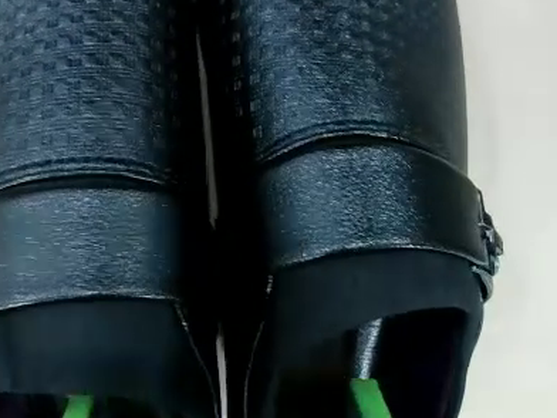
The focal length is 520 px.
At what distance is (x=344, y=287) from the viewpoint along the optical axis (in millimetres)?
105

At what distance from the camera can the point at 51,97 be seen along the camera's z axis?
0.10 metres

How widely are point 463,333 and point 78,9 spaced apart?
11.8cm

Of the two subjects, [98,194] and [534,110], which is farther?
[534,110]

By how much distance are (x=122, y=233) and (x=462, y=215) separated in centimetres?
7.7

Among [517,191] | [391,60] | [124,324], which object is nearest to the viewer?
[124,324]

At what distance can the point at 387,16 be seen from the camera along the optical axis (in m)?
0.12

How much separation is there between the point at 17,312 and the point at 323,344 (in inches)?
2.56

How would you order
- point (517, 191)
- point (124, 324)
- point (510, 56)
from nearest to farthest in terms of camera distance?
point (124, 324), point (510, 56), point (517, 191)

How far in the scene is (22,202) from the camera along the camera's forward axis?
0.10 m

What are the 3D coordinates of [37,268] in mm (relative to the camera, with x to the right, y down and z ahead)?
(-48, 11, 94)

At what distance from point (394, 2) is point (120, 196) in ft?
0.26

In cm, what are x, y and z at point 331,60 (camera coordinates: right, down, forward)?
(1.2, -3.4, 11.4)

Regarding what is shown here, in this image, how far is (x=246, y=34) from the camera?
0.387ft

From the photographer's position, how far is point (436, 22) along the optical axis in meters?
0.13

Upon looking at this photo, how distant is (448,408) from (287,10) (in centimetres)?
10.8

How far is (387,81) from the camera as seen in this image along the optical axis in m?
0.12

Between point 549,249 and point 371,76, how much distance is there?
0.557 feet

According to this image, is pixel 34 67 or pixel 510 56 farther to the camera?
pixel 510 56

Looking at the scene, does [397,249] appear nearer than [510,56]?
Yes

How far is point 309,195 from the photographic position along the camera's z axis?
0.11 metres

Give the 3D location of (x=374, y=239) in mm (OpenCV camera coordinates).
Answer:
(20, 6, 106)

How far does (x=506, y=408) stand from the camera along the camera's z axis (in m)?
0.26
